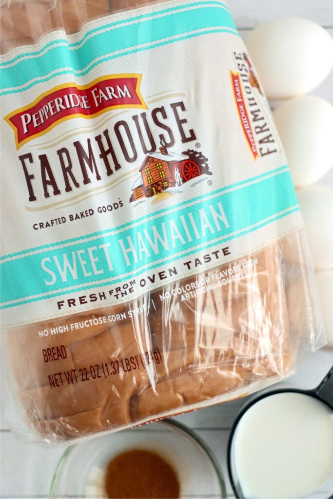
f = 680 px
Input: depth from camera for the loaf of bread at (157, 353)
Reply in plain English.
Output: Somewhere near 30.1 cm.
